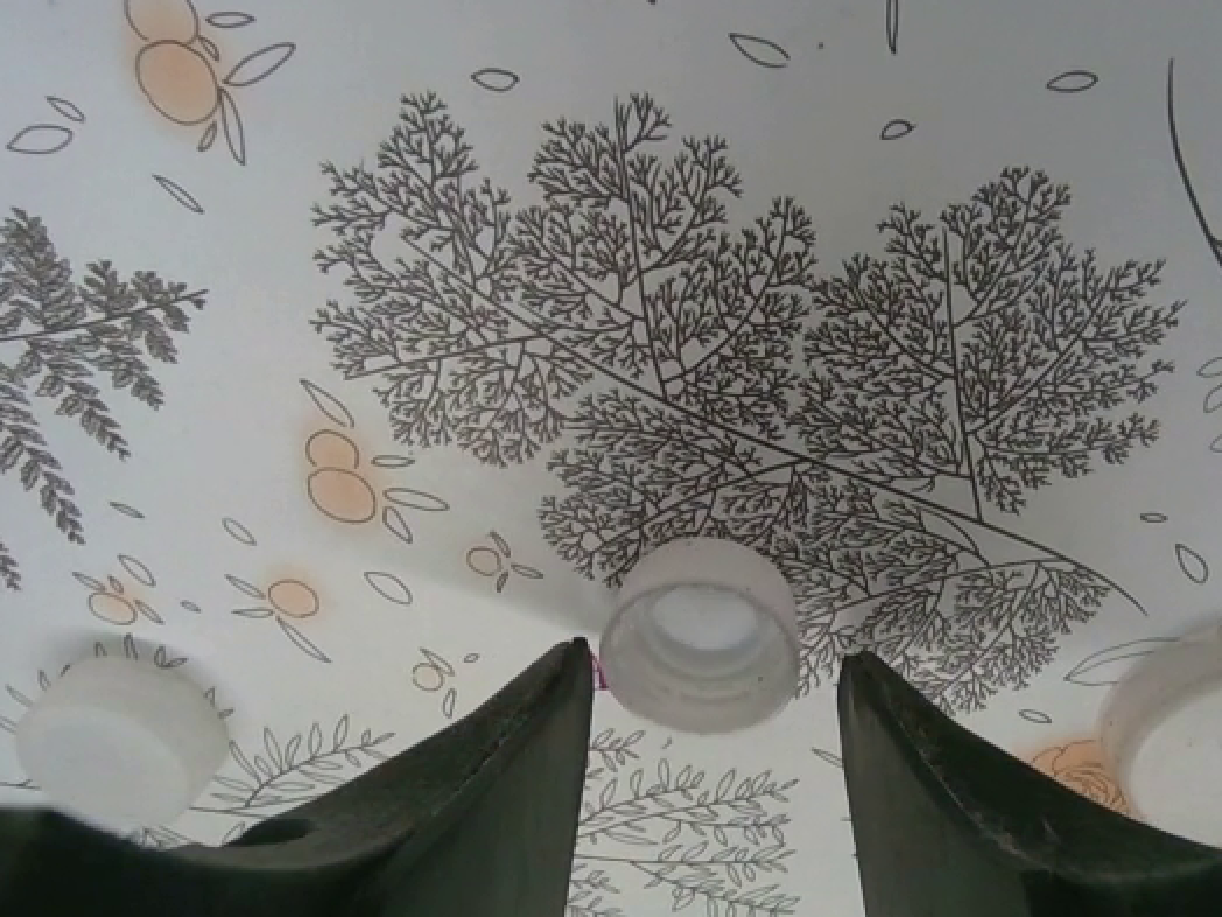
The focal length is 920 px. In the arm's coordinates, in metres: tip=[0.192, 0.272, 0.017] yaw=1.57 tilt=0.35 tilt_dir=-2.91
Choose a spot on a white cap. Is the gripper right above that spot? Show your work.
White cap: pixel (700, 633)
Spot straight below the gripper: (713, 658)
Offset right in the image ~ -0.002 m
Offset up in the image ~ 0.004 m
Image right, in the arm's axes = (cos(yaw), sin(yaw)) = (cos(1.57), sin(1.57)) = (0.001, 1.000)
Image up, in the arm's axes = (-sin(yaw), cos(yaw)) = (-1.000, 0.001)
Move = offset right * image right + offset up * image up = -0.002 * (0.001, 1.000) + 0.004 * (-1.000, 0.001) = (-0.004, -0.002) m
Goal = tip + move = (0.192, 0.272) + (-0.004, -0.002) = (0.188, 0.270) m
Distance to move = sqrt((-0.004)**2 + (-0.002)**2) = 0.004 m
Lined up (within 0.02 m)? 0.004 < 0.02, so yes
